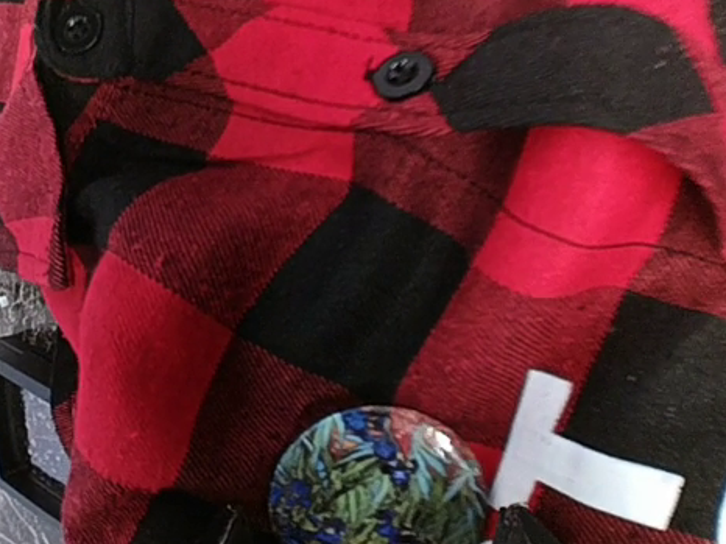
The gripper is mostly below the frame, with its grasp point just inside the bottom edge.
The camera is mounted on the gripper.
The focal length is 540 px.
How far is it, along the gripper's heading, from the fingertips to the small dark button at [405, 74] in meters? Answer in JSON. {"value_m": 0.040}
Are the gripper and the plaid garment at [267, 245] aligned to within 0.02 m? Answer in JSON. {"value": false}
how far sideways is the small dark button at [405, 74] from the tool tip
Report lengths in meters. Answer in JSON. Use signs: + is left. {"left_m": -0.008}
